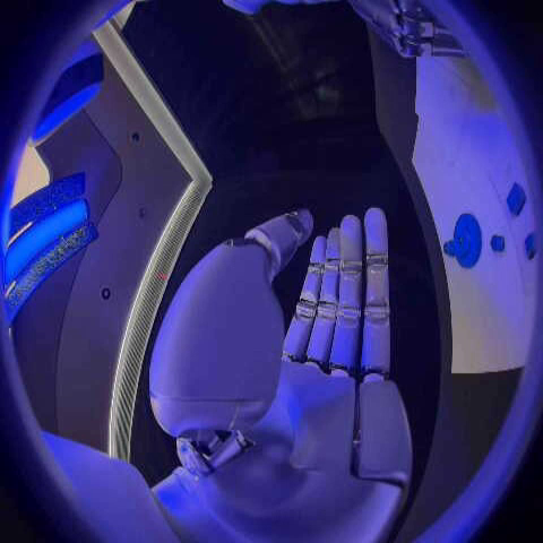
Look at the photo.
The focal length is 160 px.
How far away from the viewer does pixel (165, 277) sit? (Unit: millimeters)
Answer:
1174
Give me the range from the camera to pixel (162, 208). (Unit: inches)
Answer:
47.4
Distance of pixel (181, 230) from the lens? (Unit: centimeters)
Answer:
130.7
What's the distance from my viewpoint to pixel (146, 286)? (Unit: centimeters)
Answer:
106.7
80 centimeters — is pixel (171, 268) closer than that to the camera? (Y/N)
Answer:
N
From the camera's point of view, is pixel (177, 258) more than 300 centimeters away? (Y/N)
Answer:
N
